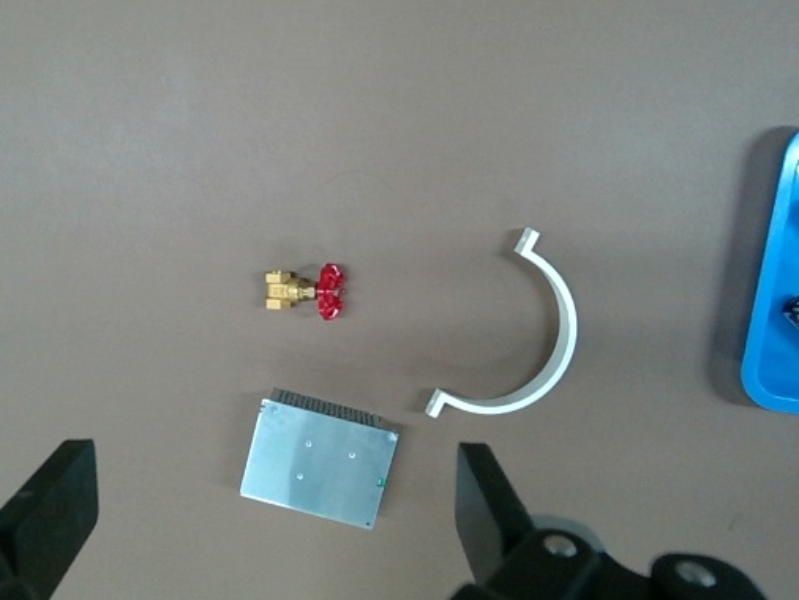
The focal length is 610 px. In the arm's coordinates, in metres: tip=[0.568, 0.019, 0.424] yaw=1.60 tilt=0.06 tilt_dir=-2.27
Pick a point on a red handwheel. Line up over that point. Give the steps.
Red handwheel: at (332, 291)
Spot straight below the gripper: (324, 294)
Error right in the picture ≈ 0.006 m
Error up in the picture ≈ 0.002 m
Picture right, in the arm's axes = (cos(yaw), sin(yaw)) = (cos(1.60), sin(1.60)) = (-0.029, 1.000)
Picture up, in the arm's axes = (-sin(yaw), cos(yaw)) = (-1.000, -0.029)
Move = error right · picture right + error up · picture up = 0.006 · (-0.029, 1.000) + 0.002 · (-1.000, -0.029) = (-0.002, 0.006) m
Goal = tip + move = (0.568, 0.019) + (-0.002, 0.006) = (0.566, 0.025) m
Distance to move = √((-0.002)² + 0.006²) = 0.006 m
Already lined up (within 0.02 m)? 0.006 < 0.02, so yes
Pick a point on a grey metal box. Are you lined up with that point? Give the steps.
Grey metal box: at (319, 460)
Spot straight below the gripper: (324, 294)
Error right in the picture ≈ -0.008 m
Error up in the picture ≈ -0.156 m
Picture right, in the arm's axes = (cos(yaw), sin(yaw)) = (cos(1.60), sin(1.60)) = (-0.029, 1.000)
Picture up, in the arm's axes = (-sin(yaw), cos(yaw)) = (-1.000, -0.029)
Move = error right · picture right + error up · picture up = -0.008 · (-0.029, 1.000) + (-0.156) · (-1.000, -0.029) = (0.156, -0.003) m
Goal = tip + move = (0.568, 0.019) + (0.156, -0.003) = (0.724, 0.016) m
Distance to move = √(0.156² + (-0.003)²) = 0.156 m
Lined up (within 0.02 m)? 0.156 ≥ 0.02, so no
